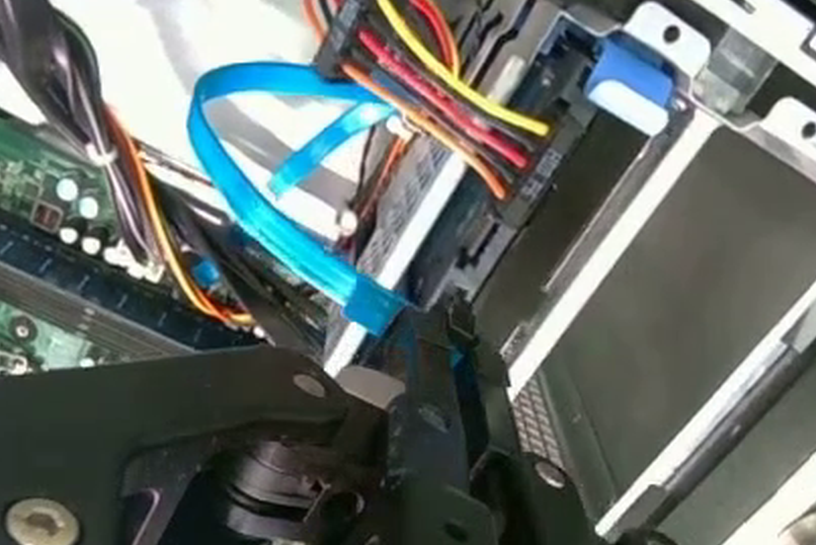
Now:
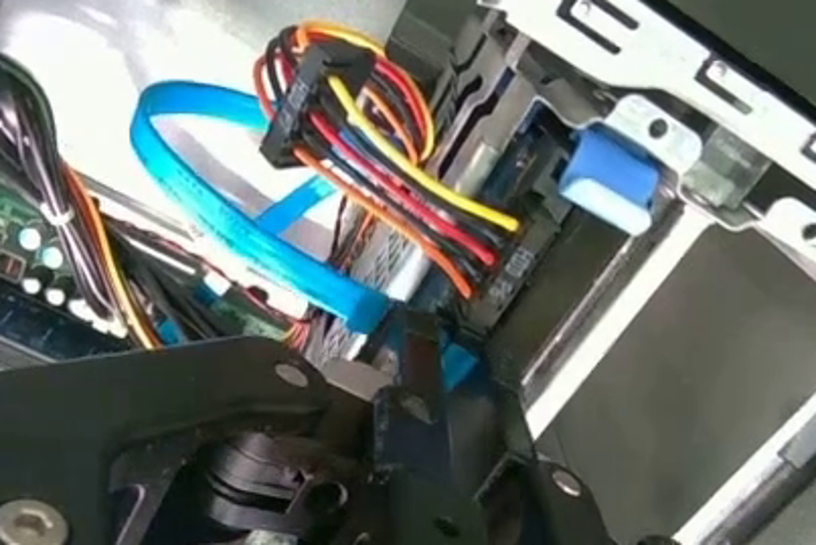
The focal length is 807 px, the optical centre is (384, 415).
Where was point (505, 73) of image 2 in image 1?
[525, 6]
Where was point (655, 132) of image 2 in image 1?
[668, 38]
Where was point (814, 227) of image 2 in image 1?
[813, 126]
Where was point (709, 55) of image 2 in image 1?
out of view
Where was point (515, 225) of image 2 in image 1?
[545, 130]
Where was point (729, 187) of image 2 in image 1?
[735, 94]
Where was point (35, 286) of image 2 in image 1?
[72, 236]
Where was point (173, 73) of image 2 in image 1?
[202, 29]
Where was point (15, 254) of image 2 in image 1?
[52, 205]
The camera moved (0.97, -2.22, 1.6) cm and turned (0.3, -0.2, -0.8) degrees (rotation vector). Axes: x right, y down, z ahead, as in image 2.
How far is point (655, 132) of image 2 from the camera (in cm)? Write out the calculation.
Match in image 1: (668, 38)
Lens distortion: small
Without the rotation = (668, 38) rotated by (-0.3, 0.2, 0.8) degrees = (676, 47)
Parallax in y = 47 - 132 = -85 px
Pixels from centre = 47 - 415 = -368 px
Depth = (focal length * move down - pixels from centre * move ahead) / parallax = (807 * (-2.22) - (-368) * 1.6) / (-85) = (-1791.54 - (-588.8)) / (-85) = -1202.74 / (-85) = 14.1 cm
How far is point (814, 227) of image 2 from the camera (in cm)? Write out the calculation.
Match in image 1: (813, 126)
Lens distortion: small
Without the rotation = (813, 126) rotated by (-0.3, 0.2, 0.8) degrees = (820, 136)
Parallax in y = 136 - 227 = -91 px
Pixels from centre = 136 - 415 = -279 px
Depth = (focal length * move down - pixels from centre * move ahead) / parallax = (807 * (-2.22) - (-279) * 1.6) / (-91) = (-1791.54 - (-446.4)) / (-91) = -1345.14 / (-91) = 14.8 cm
